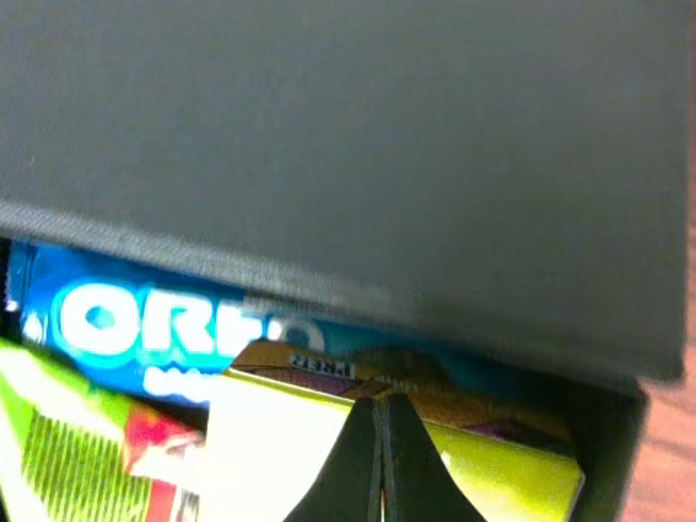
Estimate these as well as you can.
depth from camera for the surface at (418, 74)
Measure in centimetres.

10.1 cm

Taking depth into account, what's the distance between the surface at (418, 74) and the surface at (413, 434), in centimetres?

7.3 cm

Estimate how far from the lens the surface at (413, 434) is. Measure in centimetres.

7.5 cm

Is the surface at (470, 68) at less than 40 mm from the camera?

no

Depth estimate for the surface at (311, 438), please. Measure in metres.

0.102 m

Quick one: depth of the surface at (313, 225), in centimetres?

9.0 cm

